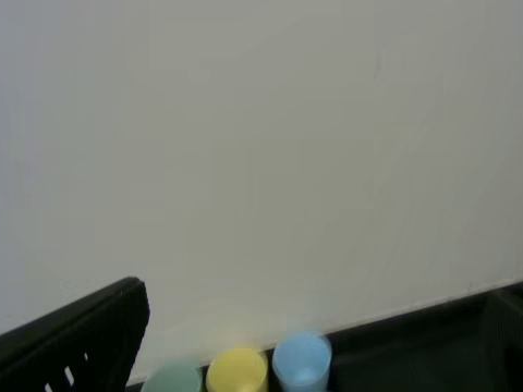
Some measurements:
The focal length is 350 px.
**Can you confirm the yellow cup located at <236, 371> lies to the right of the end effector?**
no

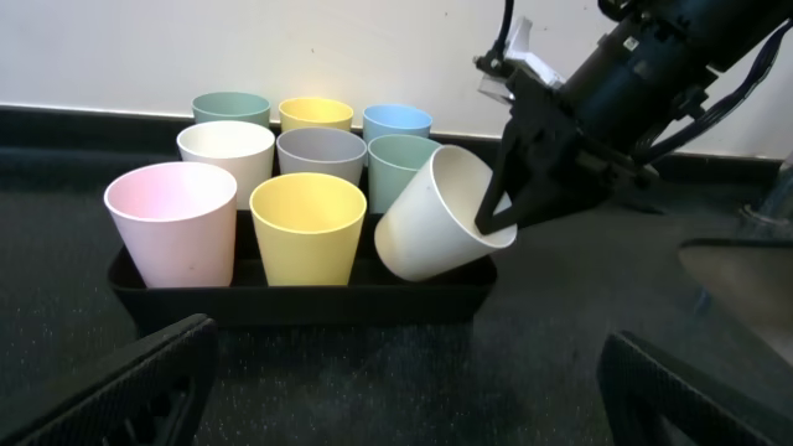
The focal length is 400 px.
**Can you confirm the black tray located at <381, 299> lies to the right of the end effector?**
no

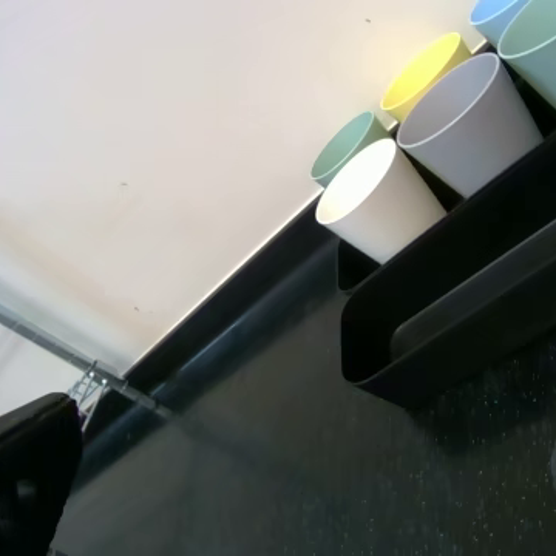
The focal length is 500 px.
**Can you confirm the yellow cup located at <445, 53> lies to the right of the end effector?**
yes

